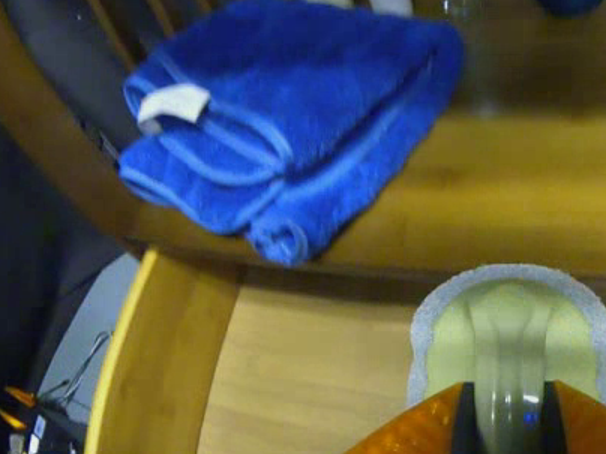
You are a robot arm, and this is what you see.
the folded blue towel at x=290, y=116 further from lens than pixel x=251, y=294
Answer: No.
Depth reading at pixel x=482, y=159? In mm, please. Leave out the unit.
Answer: 247
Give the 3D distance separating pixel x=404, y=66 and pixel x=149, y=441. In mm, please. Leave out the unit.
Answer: 326
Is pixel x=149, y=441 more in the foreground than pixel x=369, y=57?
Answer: No.
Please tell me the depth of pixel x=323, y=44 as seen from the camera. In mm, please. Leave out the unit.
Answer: 270
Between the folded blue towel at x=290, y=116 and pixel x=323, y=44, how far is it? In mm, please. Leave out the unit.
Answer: 71
